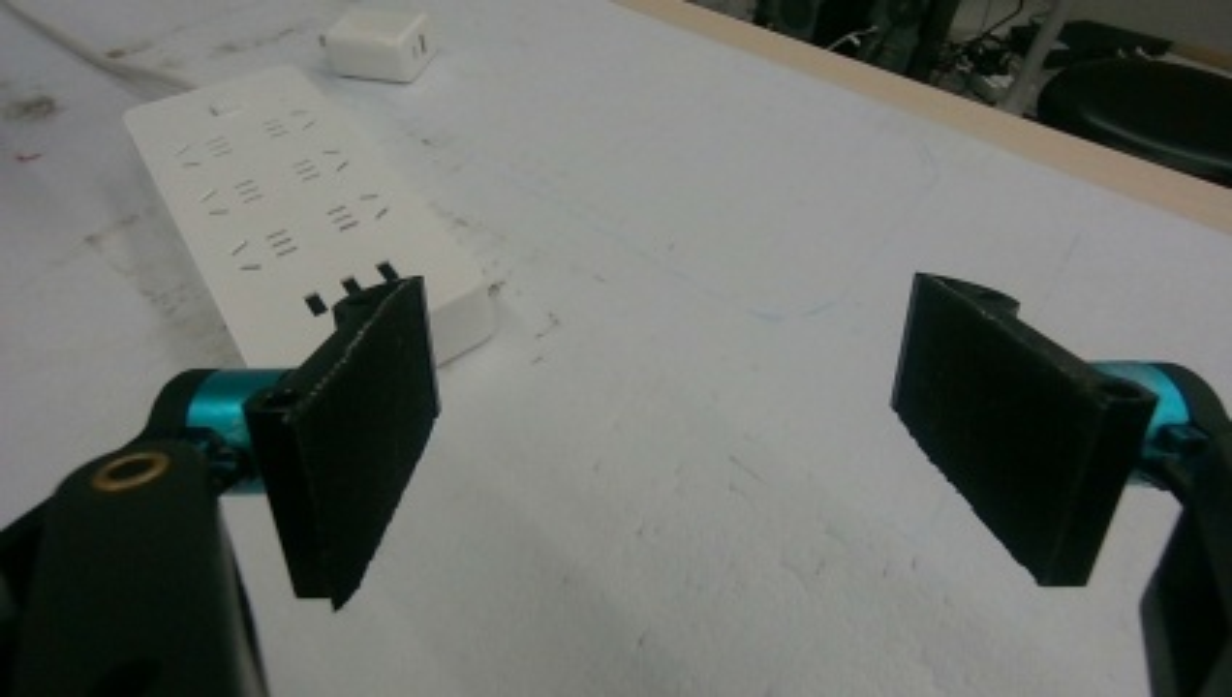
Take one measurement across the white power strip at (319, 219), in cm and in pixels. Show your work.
True size ≈ 8.5 cm
Edges: (203, 277), (398, 180)
Size in pixels = √((398 − 203)² + (277 − 180)²) = 218 px
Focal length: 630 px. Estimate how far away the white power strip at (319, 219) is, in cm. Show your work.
Distance = focal length × true size ÷ size in pixels = 630 × 8.5 ÷ 218 = 24.6 cm
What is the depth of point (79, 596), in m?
0.051
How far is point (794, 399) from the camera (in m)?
0.237
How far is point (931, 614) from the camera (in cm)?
18.7
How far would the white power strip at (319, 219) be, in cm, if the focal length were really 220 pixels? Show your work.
Distance = focal length × true size ÷ size in pixels = 220 × 8.5 ÷ 218 = 8.6 cm
